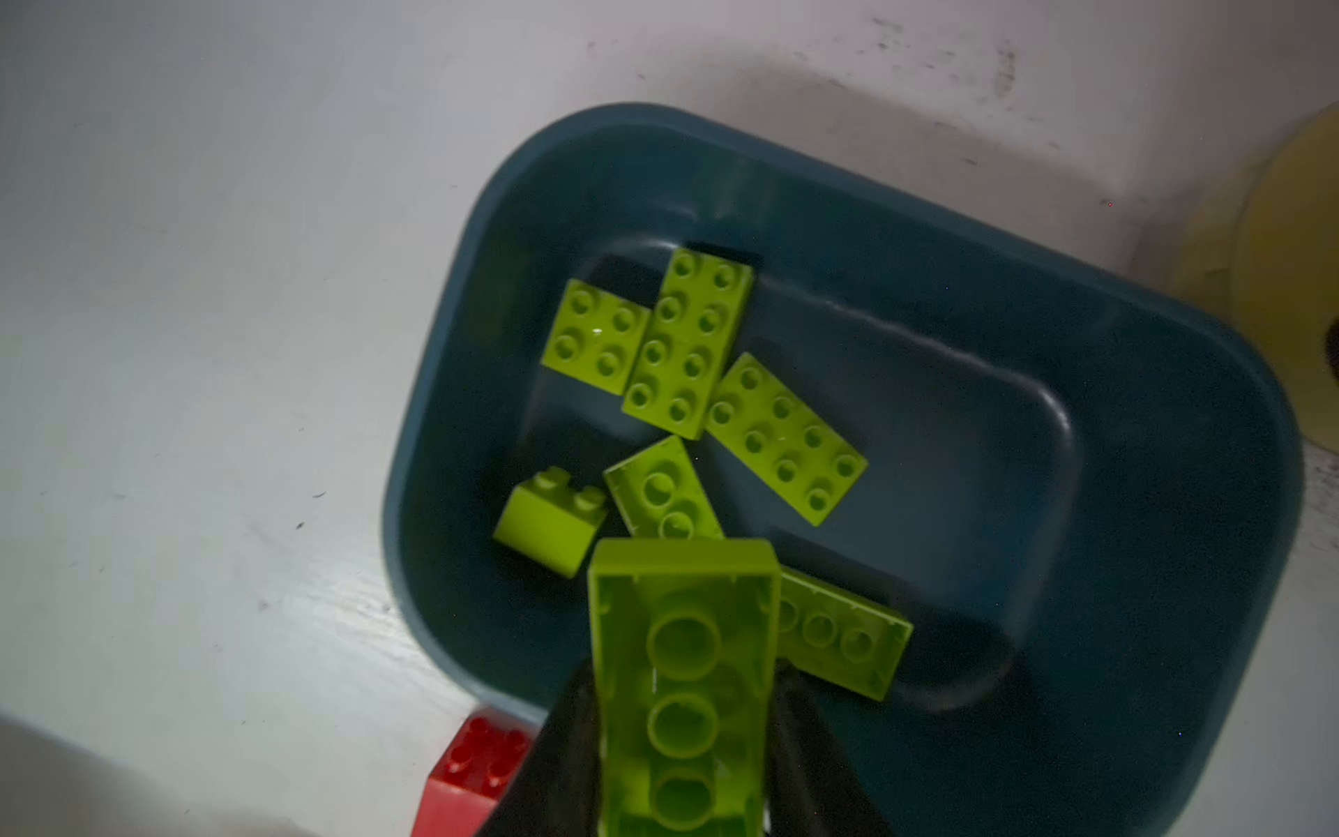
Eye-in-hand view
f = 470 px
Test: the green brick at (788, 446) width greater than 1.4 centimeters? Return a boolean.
True
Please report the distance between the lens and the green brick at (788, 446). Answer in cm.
18.4 centimeters
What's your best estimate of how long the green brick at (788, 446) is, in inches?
2.5 inches
